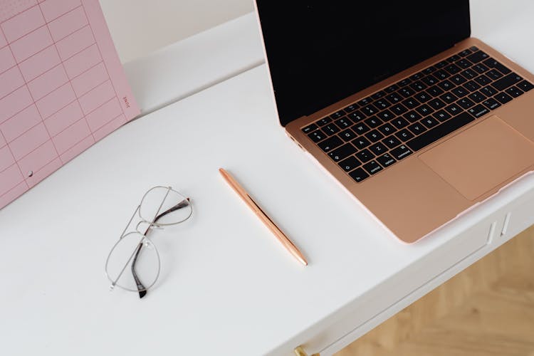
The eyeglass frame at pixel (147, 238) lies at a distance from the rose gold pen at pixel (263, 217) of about 12.7 centimeters.
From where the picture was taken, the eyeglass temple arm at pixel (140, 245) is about 100.1 centimeters away.
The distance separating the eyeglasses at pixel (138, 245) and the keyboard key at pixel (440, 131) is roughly 35.9 centimeters.
